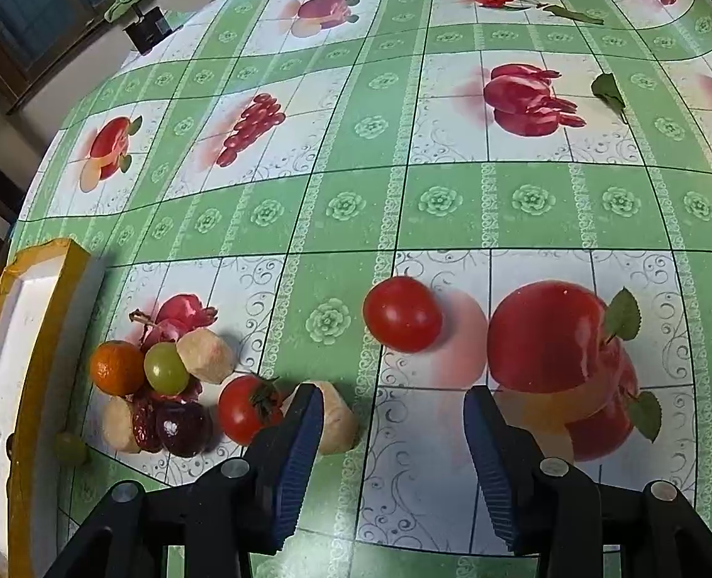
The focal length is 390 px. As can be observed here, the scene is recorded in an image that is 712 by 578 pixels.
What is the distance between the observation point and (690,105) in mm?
174

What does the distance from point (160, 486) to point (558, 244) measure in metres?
0.237

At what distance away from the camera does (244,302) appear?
0.205 m

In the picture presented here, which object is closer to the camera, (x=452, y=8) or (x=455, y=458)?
(x=455, y=458)

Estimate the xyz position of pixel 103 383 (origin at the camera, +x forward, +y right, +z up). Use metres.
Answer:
(0.180, -0.144, -0.052)

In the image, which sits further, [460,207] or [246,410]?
[460,207]

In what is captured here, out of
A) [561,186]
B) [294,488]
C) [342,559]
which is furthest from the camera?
[561,186]

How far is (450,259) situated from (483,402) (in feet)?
0.289

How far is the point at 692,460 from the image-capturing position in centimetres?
10.0

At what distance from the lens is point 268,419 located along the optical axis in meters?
0.141

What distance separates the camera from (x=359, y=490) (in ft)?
0.469

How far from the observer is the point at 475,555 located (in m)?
0.117

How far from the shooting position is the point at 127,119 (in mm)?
338

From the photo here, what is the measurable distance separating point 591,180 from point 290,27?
361 millimetres

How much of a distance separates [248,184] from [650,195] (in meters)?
0.248

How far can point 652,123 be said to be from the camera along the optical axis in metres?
0.178

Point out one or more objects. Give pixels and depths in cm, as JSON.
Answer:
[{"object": "round tomato", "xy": [403, 313], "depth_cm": 14.8}, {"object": "pale fruit", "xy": [337, 415], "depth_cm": 14.3}, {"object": "tablecloth", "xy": [444, 201], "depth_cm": 19.5}, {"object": "stemmed tomato", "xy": [249, 409], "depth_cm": 14.1}, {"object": "green grape", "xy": [167, 368], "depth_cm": 17.8}]

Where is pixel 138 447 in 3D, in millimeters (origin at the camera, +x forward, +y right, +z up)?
(177, -123, -86)
